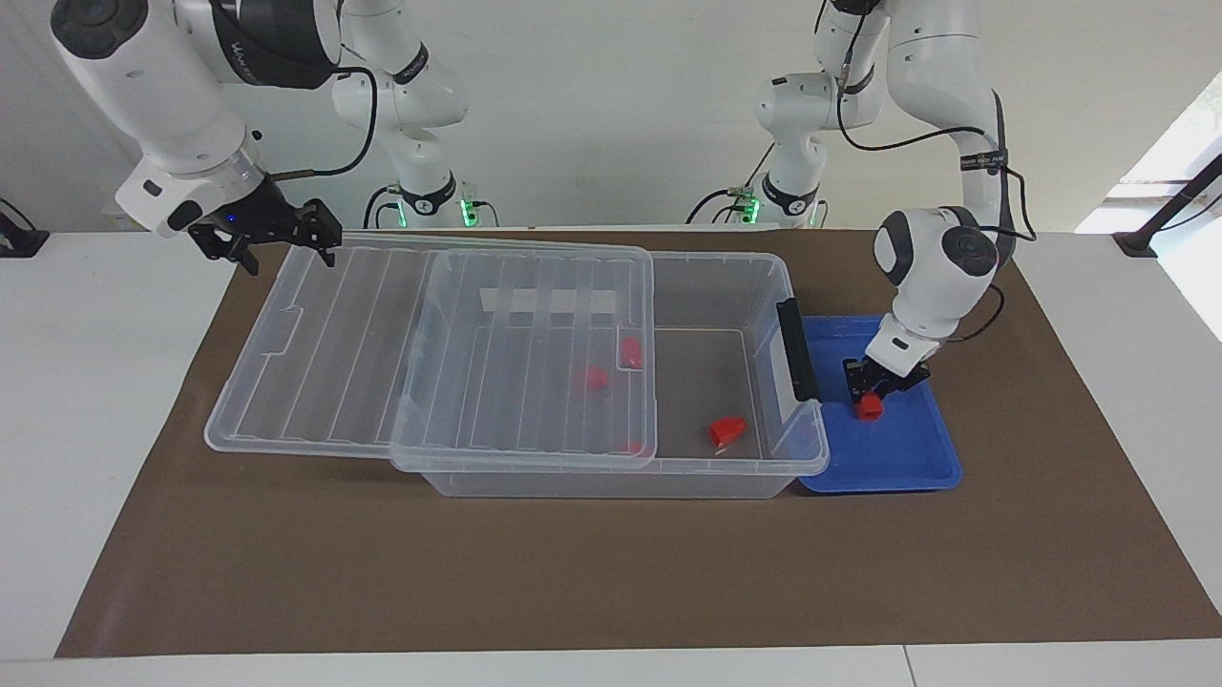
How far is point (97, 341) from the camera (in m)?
1.053
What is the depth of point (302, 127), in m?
1.701
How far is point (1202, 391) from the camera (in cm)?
105.9
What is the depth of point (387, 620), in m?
0.800
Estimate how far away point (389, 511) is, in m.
0.887
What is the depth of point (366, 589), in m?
0.823
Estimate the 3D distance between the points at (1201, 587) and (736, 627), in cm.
68.7
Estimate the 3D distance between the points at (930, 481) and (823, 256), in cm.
49.9
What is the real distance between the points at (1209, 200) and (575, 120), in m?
1.464
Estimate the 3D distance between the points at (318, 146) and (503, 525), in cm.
142.7
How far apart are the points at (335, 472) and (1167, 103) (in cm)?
244.1
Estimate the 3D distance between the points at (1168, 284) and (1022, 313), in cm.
35.1
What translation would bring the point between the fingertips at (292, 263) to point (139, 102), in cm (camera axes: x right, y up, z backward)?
3.1, 8.9, 27.9
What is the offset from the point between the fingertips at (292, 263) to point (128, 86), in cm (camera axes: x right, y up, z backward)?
3.2, 9.6, 29.1
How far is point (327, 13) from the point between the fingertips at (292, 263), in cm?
32.1
